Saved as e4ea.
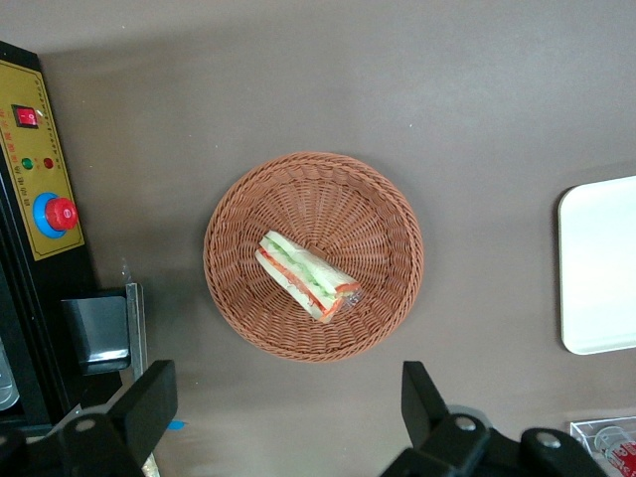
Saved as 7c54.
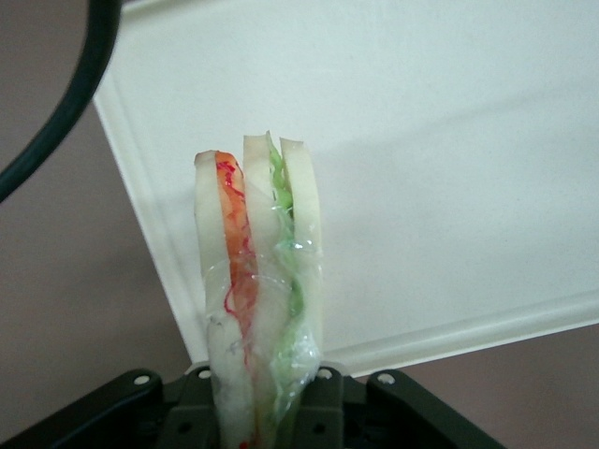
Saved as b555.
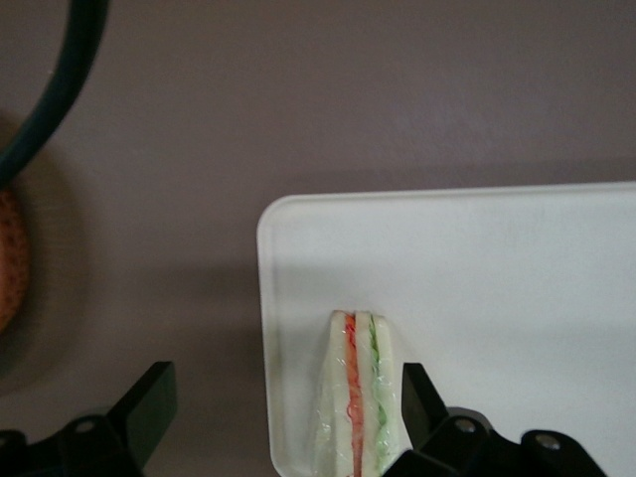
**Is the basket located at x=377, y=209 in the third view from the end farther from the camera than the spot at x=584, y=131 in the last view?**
yes

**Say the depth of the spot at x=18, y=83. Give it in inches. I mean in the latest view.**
13.8in

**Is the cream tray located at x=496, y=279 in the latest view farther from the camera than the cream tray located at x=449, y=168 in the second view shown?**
yes

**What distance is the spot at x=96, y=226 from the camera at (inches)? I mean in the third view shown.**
14.0in

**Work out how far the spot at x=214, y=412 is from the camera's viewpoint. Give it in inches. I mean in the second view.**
3.6in

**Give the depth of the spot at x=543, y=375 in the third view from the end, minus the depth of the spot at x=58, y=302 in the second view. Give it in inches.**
13.7in

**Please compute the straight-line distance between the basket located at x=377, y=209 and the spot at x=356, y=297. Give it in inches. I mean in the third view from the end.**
5.3in

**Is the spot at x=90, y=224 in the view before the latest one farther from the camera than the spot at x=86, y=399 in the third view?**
no

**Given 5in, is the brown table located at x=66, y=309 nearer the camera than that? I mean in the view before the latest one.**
no

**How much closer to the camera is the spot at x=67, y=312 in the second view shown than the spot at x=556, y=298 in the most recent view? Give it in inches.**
1.9in

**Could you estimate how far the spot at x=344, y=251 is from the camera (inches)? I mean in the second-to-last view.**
9.7in

